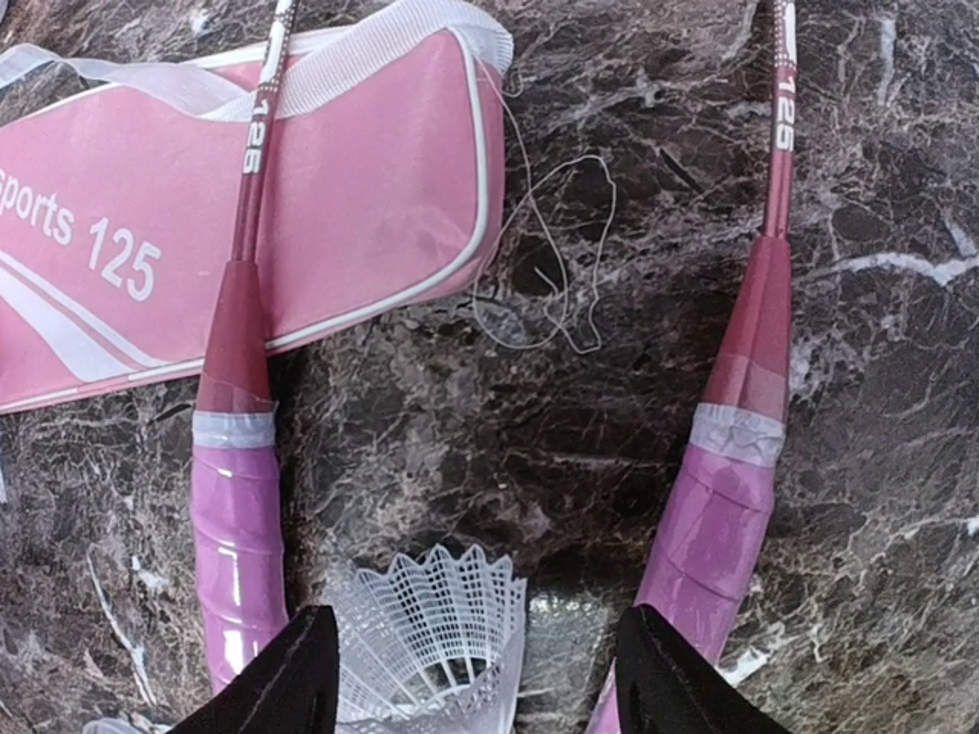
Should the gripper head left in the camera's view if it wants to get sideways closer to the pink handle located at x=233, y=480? yes
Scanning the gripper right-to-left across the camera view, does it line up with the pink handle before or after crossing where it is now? after
